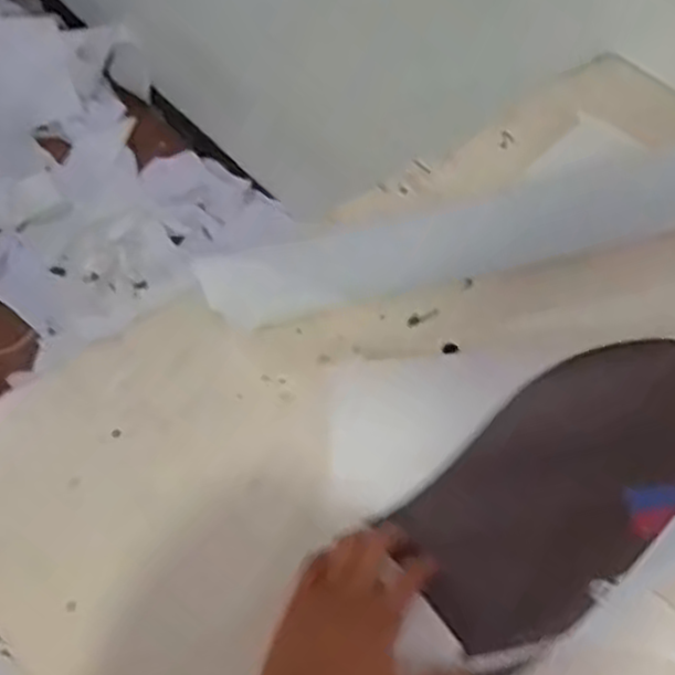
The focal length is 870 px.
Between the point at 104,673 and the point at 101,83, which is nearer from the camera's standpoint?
the point at 104,673

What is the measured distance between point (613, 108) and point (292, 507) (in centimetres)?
53.9

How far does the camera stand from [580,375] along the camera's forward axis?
24.90 inches

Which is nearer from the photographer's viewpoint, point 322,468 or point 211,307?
point 322,468

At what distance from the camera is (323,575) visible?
0.55 m

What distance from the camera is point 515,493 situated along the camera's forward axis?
23.64 inches

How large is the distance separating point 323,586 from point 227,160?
63.05 inches

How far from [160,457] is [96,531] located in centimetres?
7.0

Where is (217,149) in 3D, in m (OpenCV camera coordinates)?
(-0.276, -0.430, 2.015)

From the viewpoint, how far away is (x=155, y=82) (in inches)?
82.06

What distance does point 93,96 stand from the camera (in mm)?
2143

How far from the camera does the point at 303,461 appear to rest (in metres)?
0.63

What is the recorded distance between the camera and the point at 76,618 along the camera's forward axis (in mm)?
587

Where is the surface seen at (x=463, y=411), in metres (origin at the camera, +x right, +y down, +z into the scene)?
(0.098, 0.058, 0.677)

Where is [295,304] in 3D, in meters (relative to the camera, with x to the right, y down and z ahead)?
(-0.035, -0.027, 0.722)

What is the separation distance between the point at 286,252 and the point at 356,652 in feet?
1.12

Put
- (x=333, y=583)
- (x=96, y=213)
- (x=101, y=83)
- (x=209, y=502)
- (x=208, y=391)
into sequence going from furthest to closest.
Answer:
(x=101, y=83), (x=96, y=213), (x=208, y=391), (x=209, y=502), (x=333, y=583)

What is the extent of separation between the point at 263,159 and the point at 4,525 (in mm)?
1468

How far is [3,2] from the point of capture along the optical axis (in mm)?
2304

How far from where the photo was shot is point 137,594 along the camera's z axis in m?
0.60

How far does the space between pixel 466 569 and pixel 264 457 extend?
164 mm

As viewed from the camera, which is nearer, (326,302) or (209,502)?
(209,502)

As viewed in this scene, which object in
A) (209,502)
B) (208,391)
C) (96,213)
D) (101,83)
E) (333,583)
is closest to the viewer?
(333,583)
